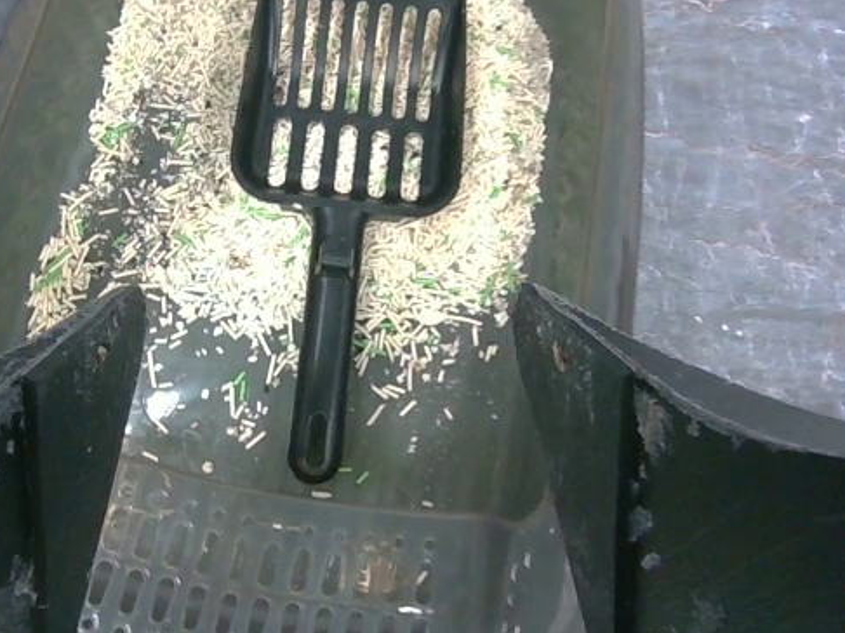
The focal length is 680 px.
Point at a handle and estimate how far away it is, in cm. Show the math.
Position in the image: (315, 451)
Edges: (312, 483), (339, 209)
Size in the image = √((339 − 312)² + (483 − 209)²) = 275 px
Physical size ≈ 11.4 cm
Distance from the camera = focal length × physical size / size in the image = 680 × 11.4 / 275 = 28.2 cm
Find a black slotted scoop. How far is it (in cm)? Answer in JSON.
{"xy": [350, 112], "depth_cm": 33.4}
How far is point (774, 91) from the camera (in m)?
0.369
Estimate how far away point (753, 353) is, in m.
0.322
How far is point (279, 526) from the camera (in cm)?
22.1
